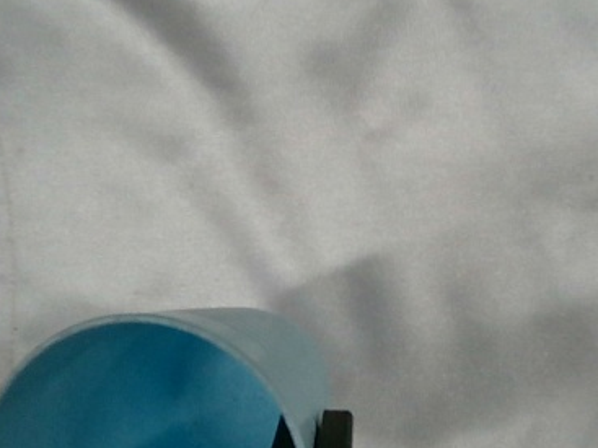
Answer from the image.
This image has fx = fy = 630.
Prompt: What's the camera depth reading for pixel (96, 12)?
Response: ~259 mm

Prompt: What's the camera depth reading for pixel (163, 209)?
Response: ~261 mm

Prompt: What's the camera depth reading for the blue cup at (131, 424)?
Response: ~190 mm

